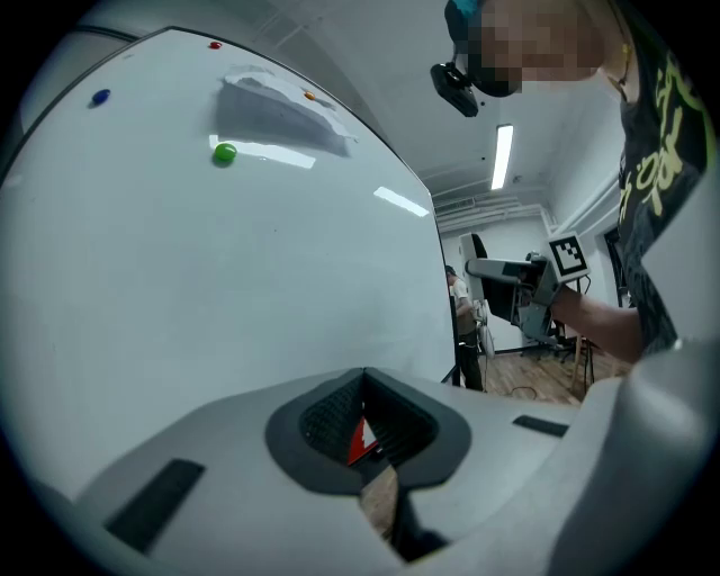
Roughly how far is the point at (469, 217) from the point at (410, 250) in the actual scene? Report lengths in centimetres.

393.4cm

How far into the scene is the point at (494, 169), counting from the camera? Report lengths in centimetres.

186.5cm

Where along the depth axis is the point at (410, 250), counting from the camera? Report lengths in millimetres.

477mm

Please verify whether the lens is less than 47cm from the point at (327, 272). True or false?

true

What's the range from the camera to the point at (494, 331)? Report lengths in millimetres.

3001mm

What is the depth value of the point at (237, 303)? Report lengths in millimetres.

155mm

